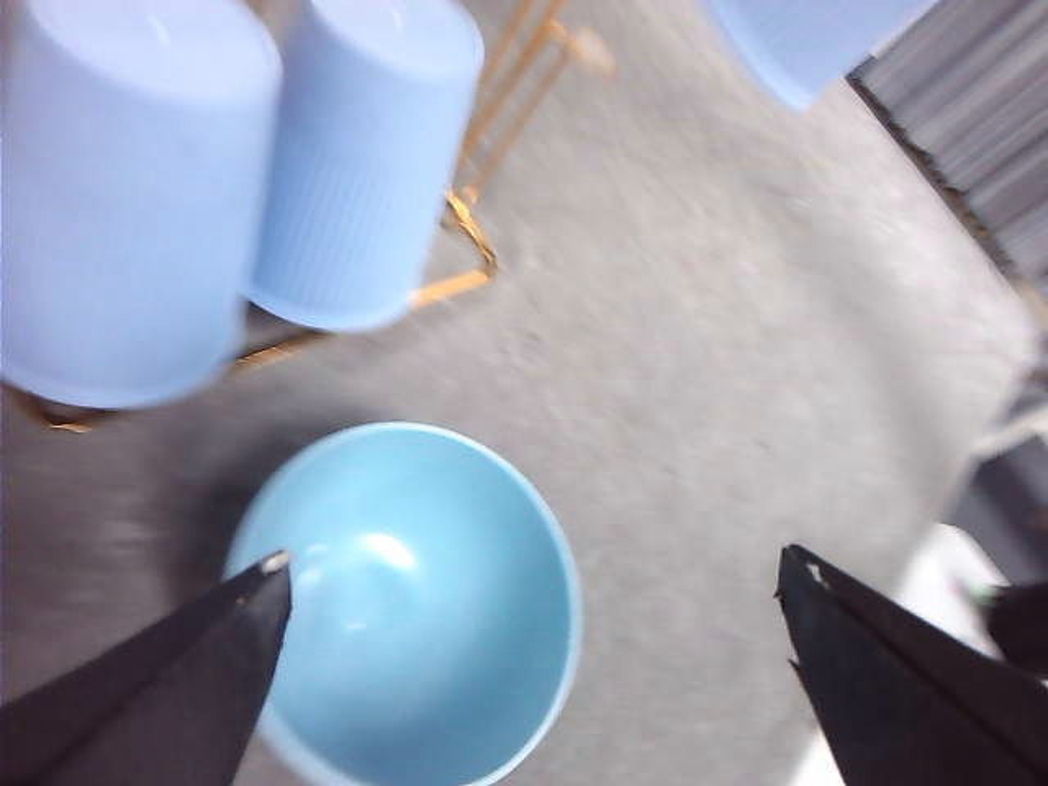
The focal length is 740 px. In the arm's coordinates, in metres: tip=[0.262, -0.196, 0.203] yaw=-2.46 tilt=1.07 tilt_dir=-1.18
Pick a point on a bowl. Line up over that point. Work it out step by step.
Bowl: at (434, 637)
Where the gripper would land: (320, 747)
Error right in the picture: about 0.040 m
Error up in the picture: about 0.045 m
Picture right, in the arm's axes = (cos(yaw), sin(yaw)) = (cos(-2.46), sin(-2.46)) = (-0.777, -0.630)
Picture up, in the arm's axes = (-sin(yaw), cos(yaw)) = (0.630, -0.777)
Move = error right * picture right + error up * picture up = 0.040 * (-0.777, -0.630) + 0.045 * (0.630, -0.777) = (-0.003, -0.060) m
New position = tip + move = (0.262, -0.196) + (-0.003, -0.060) = (0.259, -0.256) m
Distance to move = sqrt((-0.003)^2 + (-0.060)^2) = 0.060 m
Lined up before the move (within 0.02 m)? 0.060 >= 0.02, so no
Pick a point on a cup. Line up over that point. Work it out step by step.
Cup: at (140, 102)
Where the gripper would land: (320, 747)
Error right in the picture: about -0.090 m
Error up in the picture: about 0.109 m
Picture right, in the arm's axes = (cos(yaw), sin(yaw)) = (cos(-2.46), sin(-2.46)) = (-0.777, -0.630)
Picture up, in the arm's axes = (-sin(yaw), cos(yaw)) = (0.630, -0.777)
Move = error right * picture right + error up * picture up = -0.090 * (-0.777, -0.630) + 0.109 * (0.630, -0.777) = (0.139, -0.028) m
New position = tip + move = (0.262, -0.196) + (0.139, -0.028) = (0.401, -0.224) m
Distance to move = sqrt(0.139^2 + (-0.028)^2) = 0.142 m
Lined up before the move (within 0.02 m)? 0.142 >= 0.02, so no
